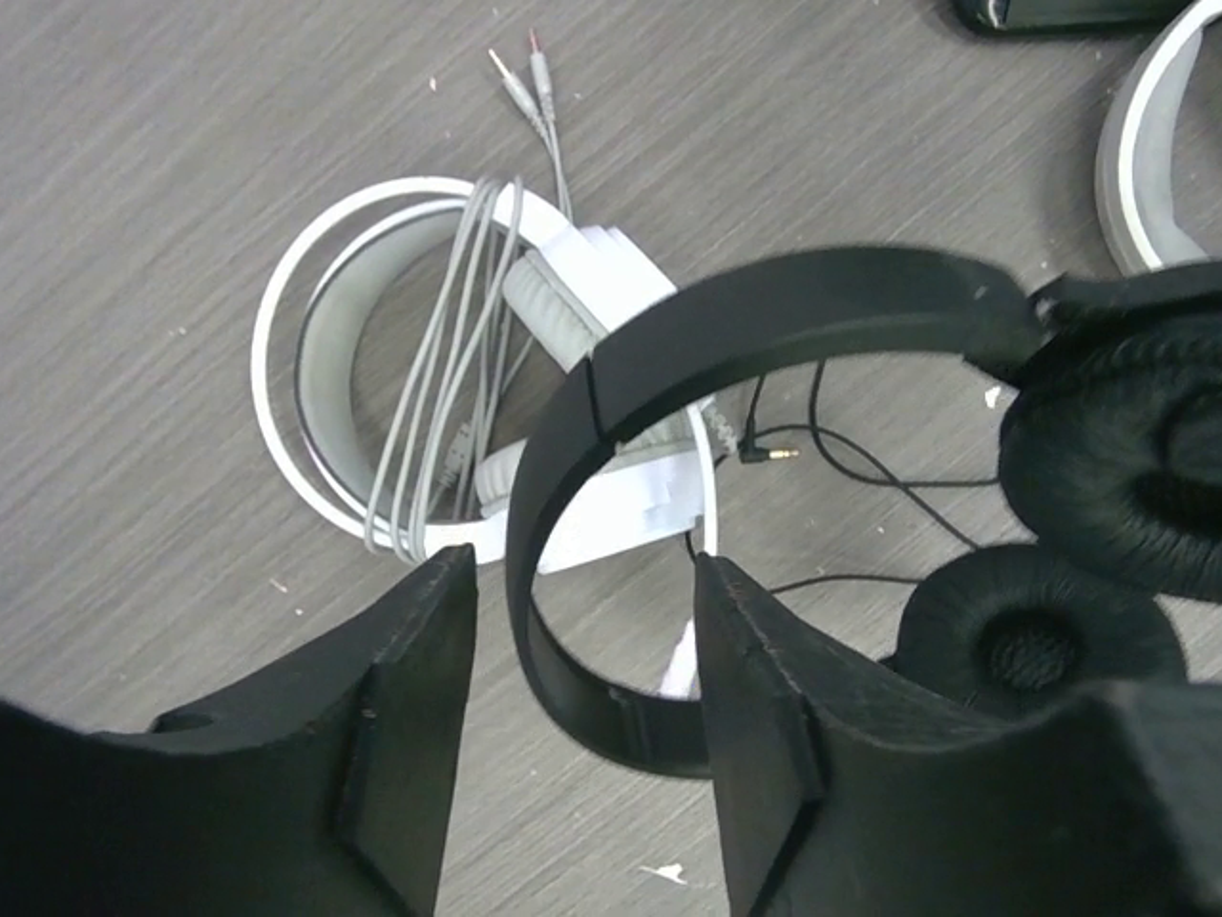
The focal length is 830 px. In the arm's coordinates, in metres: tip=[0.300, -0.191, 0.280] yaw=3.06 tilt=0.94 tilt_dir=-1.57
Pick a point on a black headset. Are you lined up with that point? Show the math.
Black headset: pixel (1116, 352)
Spot straight below the gripper: (634, 539)
Gap right in the picture ≈ 0.087 m
Gap up in the picture ≈ 0.035 m
Picture right, in the arm's axes = (cos(yaw), sin(yaw)) = (cos(3.06), sin(3.06)) = (-0.997, 0.082)
Picture up, in the arm's axes = (-sin(yaw), cos(yaw)) = (-0.082, -0.997)
Move = gap right · picture right + gap up · picture up = 0.087 · (-0.997, 0.082) + 0.035 · (-0.082, -0.997) = (-0.090, -0.028) m
Goal = tip + move = (0.300, -0.191) + (-0.090, -0.028) = (0.210, -0.219) m
Length of the move = √((-0.090)² + (-0.028)²) = 0.094 m
Lined up (within 0.02 m)? 0.094 ≥ 0.02, so no
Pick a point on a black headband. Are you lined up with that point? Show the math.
Black headband: pixel (806, 306)
Spot straight below the gripper: (634, 539)
Gap right in the picture ≈ 0.038 m
Gap up in the picture ≈ 0.041 m
Picture right, in the arm's axes = (cos(yaw), sin(yaw)) = (cos(3.06), sin(3.06)) = (-0.997, 0.082)
Picture up, in the arm's axes = (-sin(yaw), cos(yaw)) = (-0.082, -0.997)
Move = gap right · picture right + gap up · picture up = 0.038 · (-0.997, 0.082) + 0.041 · (-0.082, -0.997) = (-0.041, -0.038) m
Goal = tip + move = (0.300, -0.191) + (-0.041, -0.038) = (0.259, -0.229) m
Length of the move = √((-0.041)² + (-0.038)²) = 0.056 m
Lined up (within 0.02 m)? 0.056 ≥ 0.02, so no
